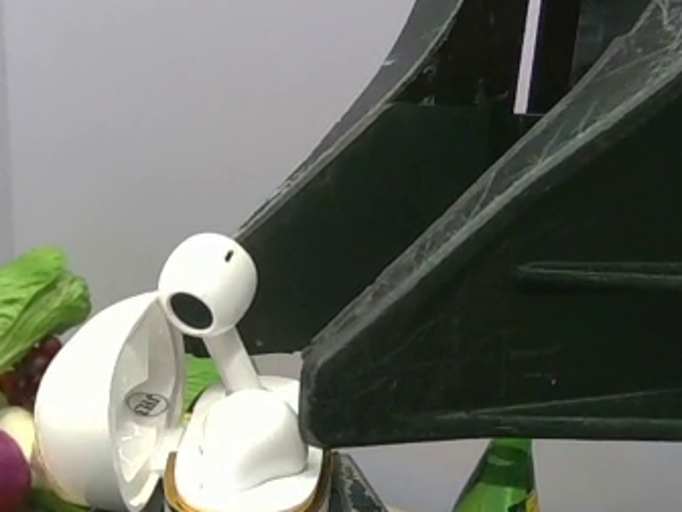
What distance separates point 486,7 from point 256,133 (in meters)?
0.608

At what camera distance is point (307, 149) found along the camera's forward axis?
2.462ft

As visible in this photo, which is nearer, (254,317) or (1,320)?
(254,317)

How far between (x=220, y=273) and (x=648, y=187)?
2.60 inches

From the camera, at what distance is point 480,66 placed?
169 millimetres

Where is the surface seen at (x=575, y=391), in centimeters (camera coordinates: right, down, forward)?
(3.6, 2.1, 12.4)

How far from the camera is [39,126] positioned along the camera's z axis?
853 millimetres

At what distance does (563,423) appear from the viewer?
11.9 centimetres

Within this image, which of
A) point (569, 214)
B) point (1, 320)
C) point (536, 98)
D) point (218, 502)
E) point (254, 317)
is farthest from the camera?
point (1, 320)

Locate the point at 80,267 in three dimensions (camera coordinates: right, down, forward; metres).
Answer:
(-0.288, 0.012, 0.864)

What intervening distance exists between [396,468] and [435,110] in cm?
64.3

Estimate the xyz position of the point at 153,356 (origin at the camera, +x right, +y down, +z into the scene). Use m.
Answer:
(-0.029, 0.015, 0.119)

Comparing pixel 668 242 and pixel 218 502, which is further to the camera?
pixel 668 242

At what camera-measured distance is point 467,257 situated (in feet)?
0.361

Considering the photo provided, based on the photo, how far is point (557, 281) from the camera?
11.7 cm

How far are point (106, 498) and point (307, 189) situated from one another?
7.4cm

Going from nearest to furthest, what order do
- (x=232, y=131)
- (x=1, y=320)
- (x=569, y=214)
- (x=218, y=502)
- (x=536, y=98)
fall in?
1. (x=218, y=502)
2. (x=569, y=214)
3. (x=536, y=98)
4. (x=1, y=320)
5. (x=232, y=131)

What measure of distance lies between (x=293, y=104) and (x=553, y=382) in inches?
25.54

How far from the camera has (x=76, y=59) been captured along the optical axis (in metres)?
0.821

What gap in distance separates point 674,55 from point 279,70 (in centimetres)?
65.5

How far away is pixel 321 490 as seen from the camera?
10.7 cm

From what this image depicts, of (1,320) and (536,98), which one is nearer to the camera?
(536,98)

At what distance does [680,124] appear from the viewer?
12.3cm
